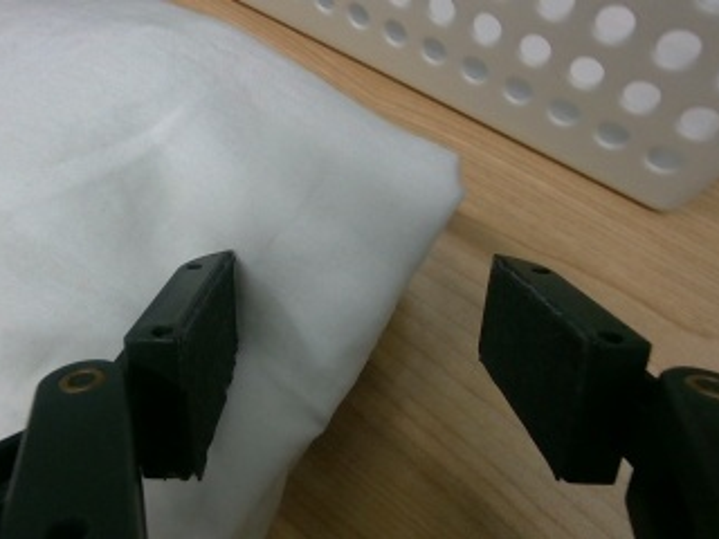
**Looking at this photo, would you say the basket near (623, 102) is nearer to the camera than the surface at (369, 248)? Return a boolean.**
False

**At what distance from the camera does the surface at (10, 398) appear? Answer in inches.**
4.0 in.

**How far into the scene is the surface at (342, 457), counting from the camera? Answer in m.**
0.128 m.

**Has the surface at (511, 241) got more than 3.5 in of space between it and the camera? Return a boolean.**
True

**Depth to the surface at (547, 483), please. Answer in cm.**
12.7 cm.

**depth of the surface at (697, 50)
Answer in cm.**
11.7 cm.

